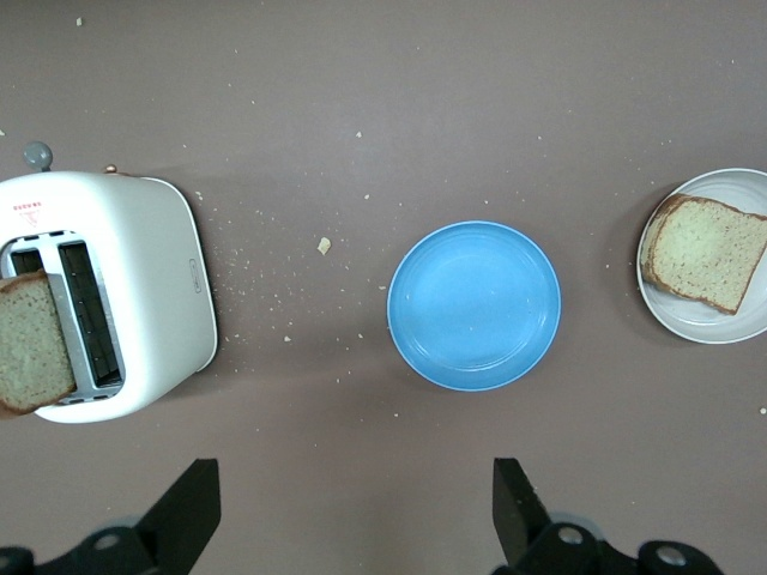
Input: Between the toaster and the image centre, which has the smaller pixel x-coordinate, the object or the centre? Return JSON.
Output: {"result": "the object"}
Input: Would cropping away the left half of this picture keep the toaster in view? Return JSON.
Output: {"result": "no"}
